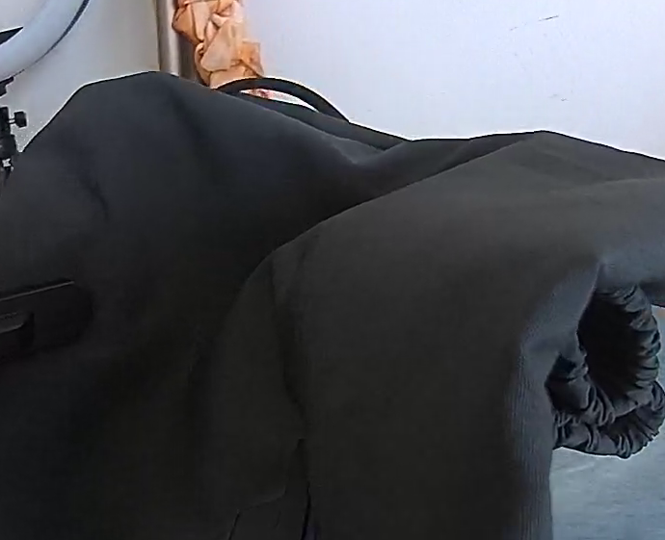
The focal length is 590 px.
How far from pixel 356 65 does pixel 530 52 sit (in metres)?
0.12

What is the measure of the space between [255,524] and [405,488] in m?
0.03

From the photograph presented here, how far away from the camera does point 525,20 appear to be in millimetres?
347

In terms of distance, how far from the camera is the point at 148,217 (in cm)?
16.5

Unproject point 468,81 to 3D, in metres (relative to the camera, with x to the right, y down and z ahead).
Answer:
(0.091, -0.129, 0.381)

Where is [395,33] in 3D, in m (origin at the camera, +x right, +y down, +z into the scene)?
(0.041, -0.160, 0.377)

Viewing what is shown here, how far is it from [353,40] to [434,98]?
0.07 metres

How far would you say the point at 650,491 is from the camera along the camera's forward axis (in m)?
0.26

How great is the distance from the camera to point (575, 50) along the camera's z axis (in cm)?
34.7

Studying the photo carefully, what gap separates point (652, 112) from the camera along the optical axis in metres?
0.35

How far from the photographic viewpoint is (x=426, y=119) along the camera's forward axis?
40.5cm

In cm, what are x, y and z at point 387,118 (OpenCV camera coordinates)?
(3.9, -10.8, 41.2)

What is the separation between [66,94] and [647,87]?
45.4 cm

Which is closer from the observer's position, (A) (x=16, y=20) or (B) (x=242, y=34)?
(B) (x=242, y=34)

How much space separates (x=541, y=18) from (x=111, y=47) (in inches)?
12.81

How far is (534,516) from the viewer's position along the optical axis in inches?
2.70

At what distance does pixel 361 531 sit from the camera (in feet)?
0.26

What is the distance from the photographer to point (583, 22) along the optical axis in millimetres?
335

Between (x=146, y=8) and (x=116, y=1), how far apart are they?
2.8 centimetres
